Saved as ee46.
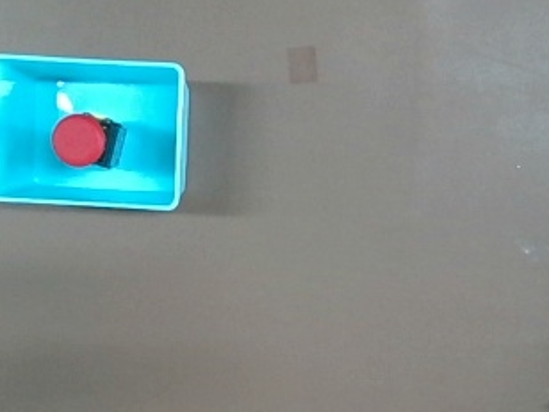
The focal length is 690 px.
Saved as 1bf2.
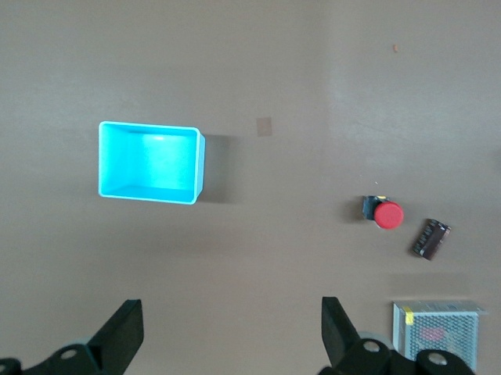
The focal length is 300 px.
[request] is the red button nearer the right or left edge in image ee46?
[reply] Left.
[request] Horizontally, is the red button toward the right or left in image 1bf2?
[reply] Right.
